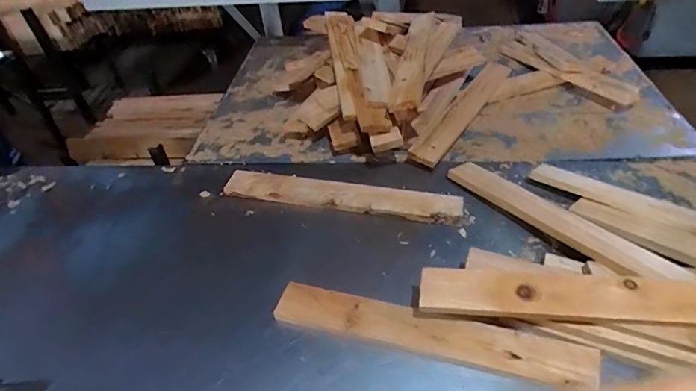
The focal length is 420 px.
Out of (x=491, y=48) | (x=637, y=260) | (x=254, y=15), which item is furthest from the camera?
(x=254, y=15)

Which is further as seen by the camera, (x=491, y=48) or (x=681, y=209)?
(x=491, y=48)

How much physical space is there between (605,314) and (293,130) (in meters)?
0.78

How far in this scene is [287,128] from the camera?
1101 millimetres

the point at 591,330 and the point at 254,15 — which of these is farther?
the point at 254,15

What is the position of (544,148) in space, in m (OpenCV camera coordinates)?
(0.472, -0.112, 1.016)

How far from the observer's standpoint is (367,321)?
26.10 inches

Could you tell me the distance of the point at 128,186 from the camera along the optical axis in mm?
1045

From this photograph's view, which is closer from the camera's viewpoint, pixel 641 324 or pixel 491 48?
pixel 641 324

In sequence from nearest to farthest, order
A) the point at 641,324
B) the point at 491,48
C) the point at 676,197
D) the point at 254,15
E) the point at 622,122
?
the point at 641,324 < the point at 676,197 < the point at 622,122 < the point at 491,48 < the point at 254,15

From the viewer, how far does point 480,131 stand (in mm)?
1065

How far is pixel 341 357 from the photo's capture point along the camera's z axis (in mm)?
650

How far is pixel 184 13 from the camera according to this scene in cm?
259.1

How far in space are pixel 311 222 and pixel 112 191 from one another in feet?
1.76

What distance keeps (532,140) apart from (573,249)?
1.174 feet

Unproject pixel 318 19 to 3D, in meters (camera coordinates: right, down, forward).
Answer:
(-0.101, -0.603, 1.447)

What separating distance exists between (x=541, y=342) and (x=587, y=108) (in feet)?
2.50

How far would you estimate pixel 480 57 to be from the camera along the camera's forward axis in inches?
47.18

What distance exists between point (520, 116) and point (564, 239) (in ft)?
1.44

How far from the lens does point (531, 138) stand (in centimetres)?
105.0

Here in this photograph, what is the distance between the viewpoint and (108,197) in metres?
1.05

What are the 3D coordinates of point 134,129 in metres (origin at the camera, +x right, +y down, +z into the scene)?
(-0.781, -0.242, 1.545)

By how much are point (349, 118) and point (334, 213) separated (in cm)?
24.5
